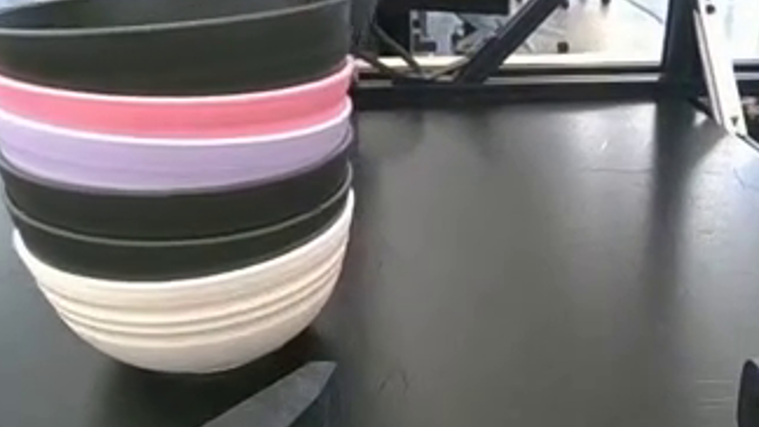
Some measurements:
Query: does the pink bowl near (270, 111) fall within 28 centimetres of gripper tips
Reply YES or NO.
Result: YES.
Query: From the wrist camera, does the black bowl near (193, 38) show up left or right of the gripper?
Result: left
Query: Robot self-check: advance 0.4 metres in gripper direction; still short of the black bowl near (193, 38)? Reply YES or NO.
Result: NO.
